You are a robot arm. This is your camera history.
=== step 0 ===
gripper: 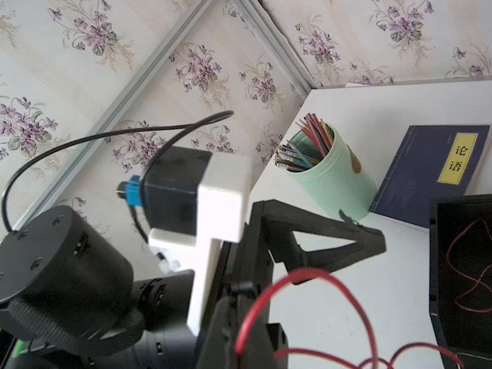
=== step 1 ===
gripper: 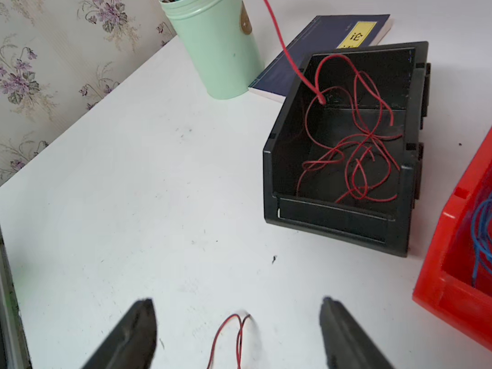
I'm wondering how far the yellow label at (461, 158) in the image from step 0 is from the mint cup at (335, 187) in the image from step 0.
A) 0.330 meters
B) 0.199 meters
B)
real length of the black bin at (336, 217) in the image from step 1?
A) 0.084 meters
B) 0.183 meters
B)
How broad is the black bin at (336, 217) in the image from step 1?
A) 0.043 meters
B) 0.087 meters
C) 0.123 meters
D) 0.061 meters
C)
